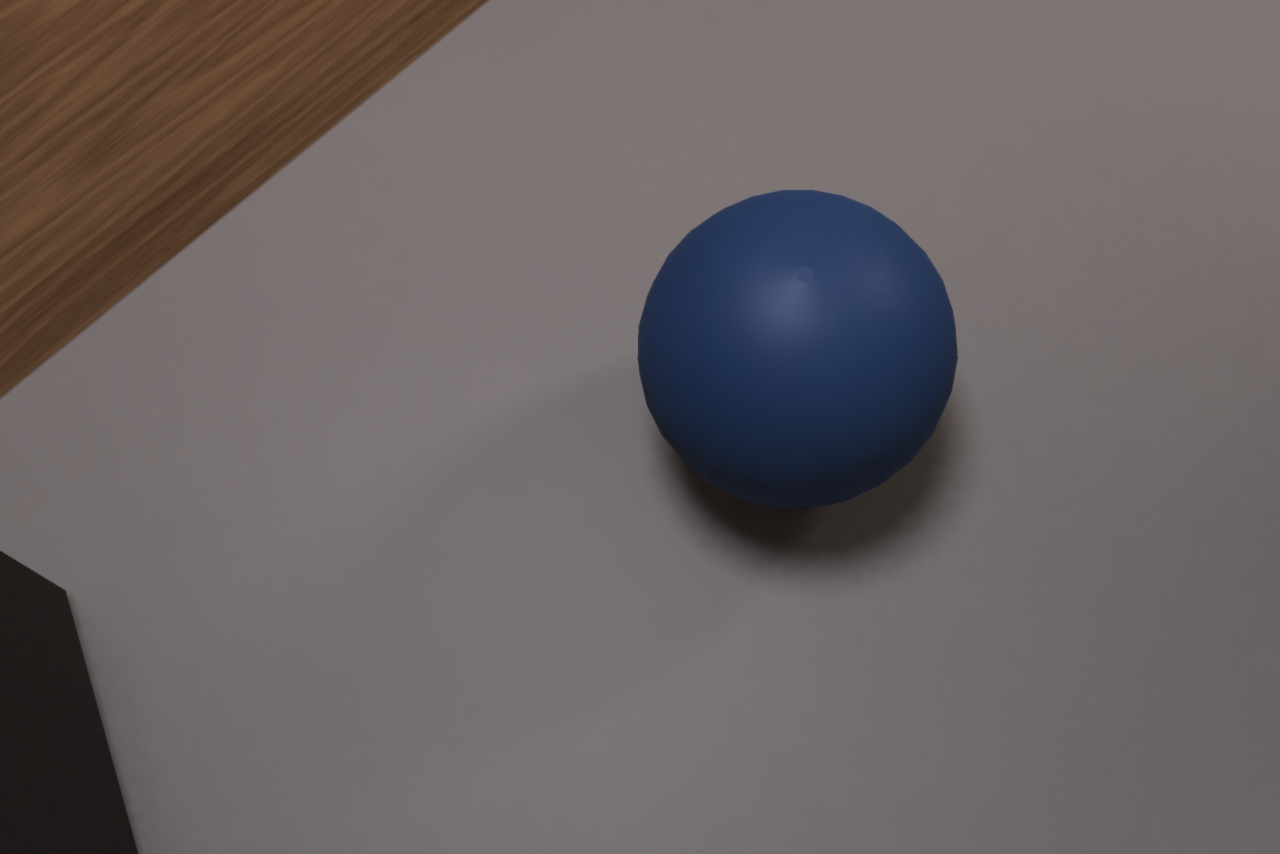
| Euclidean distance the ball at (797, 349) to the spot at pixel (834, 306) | 1.1 cm. |
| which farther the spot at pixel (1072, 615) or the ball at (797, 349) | The spot at pixel (1072, 615). |
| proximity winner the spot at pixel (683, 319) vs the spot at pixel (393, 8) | The spot at pixel (683, 319). |
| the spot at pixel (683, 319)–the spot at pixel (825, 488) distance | 4.4 cm. |
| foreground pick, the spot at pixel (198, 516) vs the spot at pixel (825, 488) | The spot at pixel (825, 488). |
